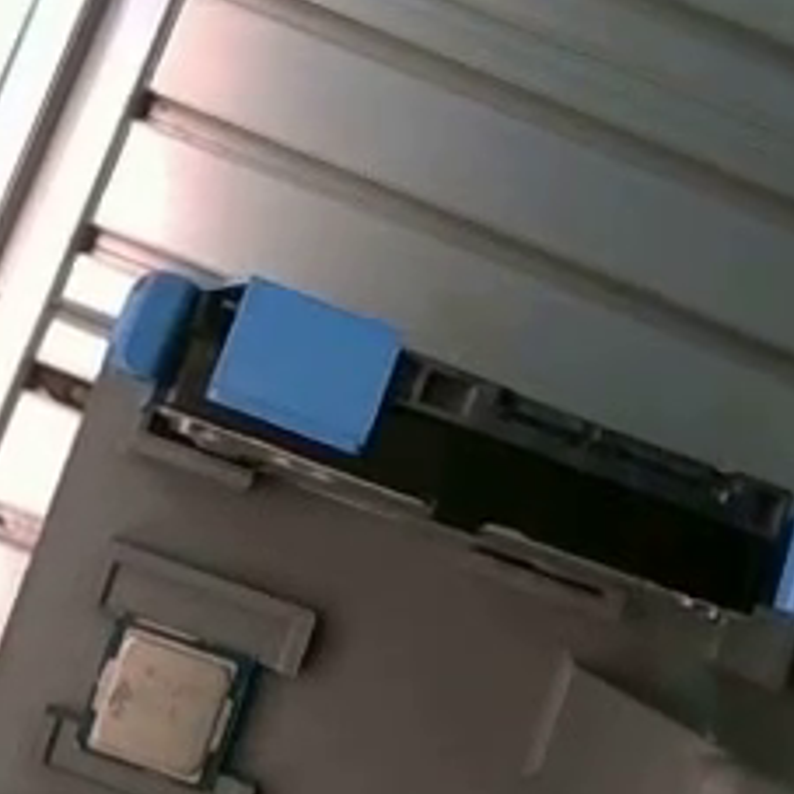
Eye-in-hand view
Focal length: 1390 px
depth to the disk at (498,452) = 22.1 centimeters
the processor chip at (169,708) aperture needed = 3.4 centimeters
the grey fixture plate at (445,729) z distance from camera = 36.5 centimeters
